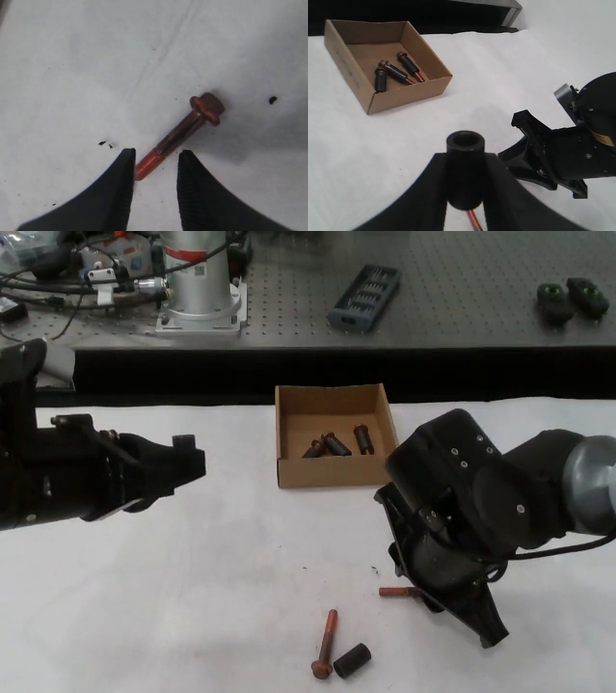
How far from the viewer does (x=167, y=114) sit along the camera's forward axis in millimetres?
149

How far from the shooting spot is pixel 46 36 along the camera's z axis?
17.6cm

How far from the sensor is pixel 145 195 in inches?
6.39

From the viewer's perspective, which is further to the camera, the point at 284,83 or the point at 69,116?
the point at 69,116

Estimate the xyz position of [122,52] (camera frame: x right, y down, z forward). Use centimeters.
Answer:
(-2.3, -3.4, 15.5)

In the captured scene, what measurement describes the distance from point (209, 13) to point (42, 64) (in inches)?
5.04

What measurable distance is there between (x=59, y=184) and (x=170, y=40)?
0.14 meters

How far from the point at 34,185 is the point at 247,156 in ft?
0.57

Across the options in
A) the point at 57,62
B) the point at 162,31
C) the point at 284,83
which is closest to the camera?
the point at 284,83

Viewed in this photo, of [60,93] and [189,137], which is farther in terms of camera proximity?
[60,93]

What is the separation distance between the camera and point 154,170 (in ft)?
0.52

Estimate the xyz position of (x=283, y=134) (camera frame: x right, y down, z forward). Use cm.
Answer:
(6.7, 1.6, 12.7)

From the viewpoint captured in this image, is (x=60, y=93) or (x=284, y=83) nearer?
(x=284, y=83)

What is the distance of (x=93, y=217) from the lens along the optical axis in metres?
0.07

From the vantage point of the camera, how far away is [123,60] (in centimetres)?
15.6

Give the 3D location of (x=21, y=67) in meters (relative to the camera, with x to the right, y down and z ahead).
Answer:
(-0.108, -0.030, 0.189)

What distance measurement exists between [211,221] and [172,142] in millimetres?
76

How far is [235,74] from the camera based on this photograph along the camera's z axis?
0.431 ft

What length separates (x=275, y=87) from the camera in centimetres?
12.5

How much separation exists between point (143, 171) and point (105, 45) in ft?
0.29

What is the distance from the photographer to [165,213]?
15.8 cm

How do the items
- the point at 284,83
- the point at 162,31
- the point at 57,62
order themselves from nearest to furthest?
the point at 284,83, the point at 162,31, the point at 57,62

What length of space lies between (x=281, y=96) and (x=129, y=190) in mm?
90
